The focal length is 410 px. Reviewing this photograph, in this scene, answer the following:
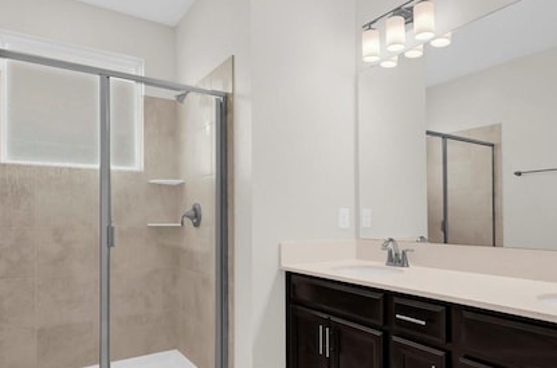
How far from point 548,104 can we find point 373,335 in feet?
4.06

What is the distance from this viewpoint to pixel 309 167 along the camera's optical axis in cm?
249

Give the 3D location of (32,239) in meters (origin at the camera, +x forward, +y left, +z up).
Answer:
(2.60, 1.45, -0.34)

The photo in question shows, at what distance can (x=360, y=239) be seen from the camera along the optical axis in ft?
8.50

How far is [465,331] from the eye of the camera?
132 centimetres

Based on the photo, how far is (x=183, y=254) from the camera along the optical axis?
2.71 meters

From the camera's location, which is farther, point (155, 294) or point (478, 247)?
point (155, 294)

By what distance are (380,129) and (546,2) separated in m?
1.06

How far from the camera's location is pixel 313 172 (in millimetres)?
2497

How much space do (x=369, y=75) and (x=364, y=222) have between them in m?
0.92

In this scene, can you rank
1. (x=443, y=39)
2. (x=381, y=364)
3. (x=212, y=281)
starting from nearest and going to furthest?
(x=381, y=364) → (x=443, y=39) → (x=212, y=281)

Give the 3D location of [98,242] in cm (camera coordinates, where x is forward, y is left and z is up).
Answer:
(238, 98, -33)

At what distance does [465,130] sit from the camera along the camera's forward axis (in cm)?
203

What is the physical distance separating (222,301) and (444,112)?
168cm

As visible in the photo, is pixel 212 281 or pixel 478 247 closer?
pixel 478 247

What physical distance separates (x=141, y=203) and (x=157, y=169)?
0.75 feet

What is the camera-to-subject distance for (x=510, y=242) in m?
1.77

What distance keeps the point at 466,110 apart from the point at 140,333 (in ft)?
7.42

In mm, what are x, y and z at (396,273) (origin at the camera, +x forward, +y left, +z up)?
(2069, -617, -465)

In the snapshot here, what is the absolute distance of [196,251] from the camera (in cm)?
268

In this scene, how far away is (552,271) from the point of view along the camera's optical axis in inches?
63.0

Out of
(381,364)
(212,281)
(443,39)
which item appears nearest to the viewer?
(381,364)

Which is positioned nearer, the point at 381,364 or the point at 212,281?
the point at 381,364
